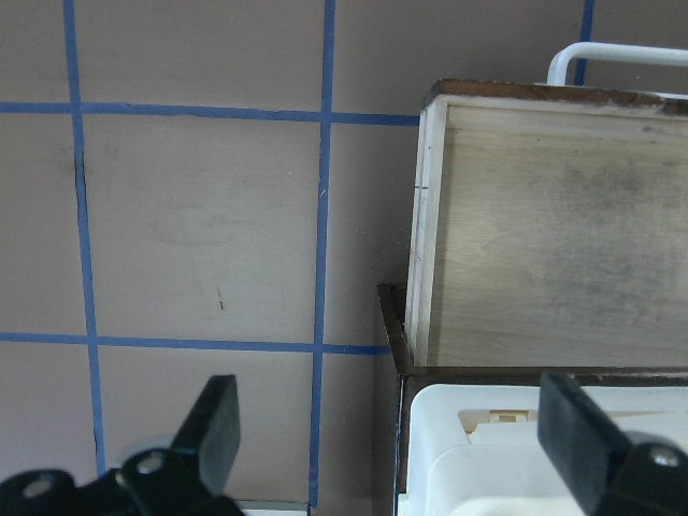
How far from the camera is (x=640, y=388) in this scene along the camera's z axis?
1.010ft

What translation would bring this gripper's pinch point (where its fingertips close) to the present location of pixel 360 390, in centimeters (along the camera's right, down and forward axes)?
(-0.3, 10.6, 38.4)

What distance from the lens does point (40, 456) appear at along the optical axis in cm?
55.7

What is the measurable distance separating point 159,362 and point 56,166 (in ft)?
0.731

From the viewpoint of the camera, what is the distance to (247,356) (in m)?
0.533

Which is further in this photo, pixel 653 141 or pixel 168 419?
pixel 168 419

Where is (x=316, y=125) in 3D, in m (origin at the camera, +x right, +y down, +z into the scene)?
(-0.035, -0.126, 0.483)

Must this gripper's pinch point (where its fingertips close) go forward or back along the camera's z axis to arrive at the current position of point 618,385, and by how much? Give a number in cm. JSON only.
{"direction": "forward", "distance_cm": 15.0}

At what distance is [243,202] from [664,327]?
38.5 cm

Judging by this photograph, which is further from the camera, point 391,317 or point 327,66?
point 327,66

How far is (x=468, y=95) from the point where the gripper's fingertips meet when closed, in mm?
208

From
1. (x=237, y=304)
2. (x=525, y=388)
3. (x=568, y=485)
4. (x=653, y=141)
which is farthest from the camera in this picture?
(x=237, y=304)

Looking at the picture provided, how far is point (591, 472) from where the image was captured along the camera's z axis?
0.112m

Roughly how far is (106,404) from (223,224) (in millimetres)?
240

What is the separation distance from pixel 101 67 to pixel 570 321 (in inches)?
18.58

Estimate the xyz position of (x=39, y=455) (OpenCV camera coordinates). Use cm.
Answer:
(-34.9, 22.1, 55.7)

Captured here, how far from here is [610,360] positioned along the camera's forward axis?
39.8 centimetres

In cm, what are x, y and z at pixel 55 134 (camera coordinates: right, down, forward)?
(-28.7, -11.7, 48.3)

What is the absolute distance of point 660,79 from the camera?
47.8 centimetres

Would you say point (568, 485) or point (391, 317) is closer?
point (568, 485)

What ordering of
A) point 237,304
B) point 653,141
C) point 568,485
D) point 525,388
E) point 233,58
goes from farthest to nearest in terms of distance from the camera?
point 237,304 → point 233,58 → point 653,141 → point 525,388 → point 568,485

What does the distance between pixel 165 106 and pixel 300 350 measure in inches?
10.92

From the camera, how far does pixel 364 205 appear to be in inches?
19.68

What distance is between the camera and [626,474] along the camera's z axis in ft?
0.312

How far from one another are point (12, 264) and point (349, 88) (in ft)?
1.260

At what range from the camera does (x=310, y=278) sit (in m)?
0.515

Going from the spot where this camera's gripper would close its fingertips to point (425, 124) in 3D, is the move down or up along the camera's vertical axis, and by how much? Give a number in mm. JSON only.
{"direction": "up", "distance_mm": 130}
